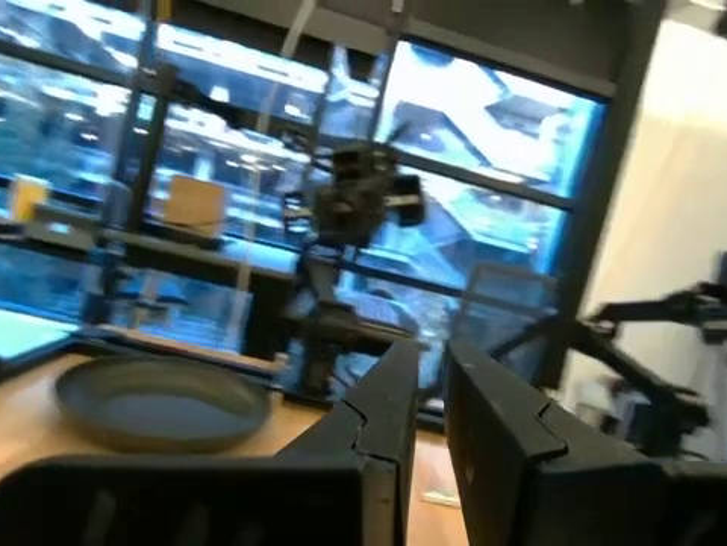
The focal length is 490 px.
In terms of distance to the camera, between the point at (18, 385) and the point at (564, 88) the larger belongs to the point at (564, 88).
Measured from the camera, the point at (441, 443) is 74.6 cm away.
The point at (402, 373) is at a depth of 8.4 cm.
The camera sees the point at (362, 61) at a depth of 335.6 cm.
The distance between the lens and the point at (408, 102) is 344.2 cm.
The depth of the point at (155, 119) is 115.2 cm.
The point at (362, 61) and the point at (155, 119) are 250.3 cm apart.
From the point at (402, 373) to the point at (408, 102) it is 358.4 cm.
